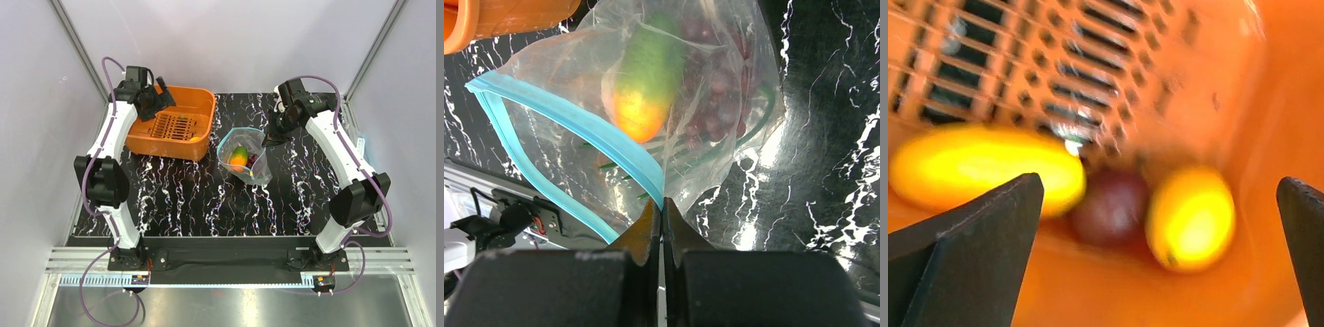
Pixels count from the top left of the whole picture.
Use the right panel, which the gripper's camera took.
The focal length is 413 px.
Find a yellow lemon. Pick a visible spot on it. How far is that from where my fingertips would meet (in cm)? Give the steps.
Where the fingertips would meet: pixel (1160, 188), depth ≈ 14.9 cm
Yellow lemon: pixel (1190, 217), depth ≈ 29.9 cm
Ahead = object depth - fingertip depth = 29.9 - 14.9 = 15.0 cm
Right of the fingertips ≈ 2.0 cm
Down from the fingertips ≈ 4.1 cm
Straight-line distance = √(ahead² + right² + down²) = √(15.0² + 2.0² + 4.1²) = 15.7 cm
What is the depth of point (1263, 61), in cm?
37.7
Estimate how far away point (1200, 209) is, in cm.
30.3
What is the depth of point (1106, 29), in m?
0.327
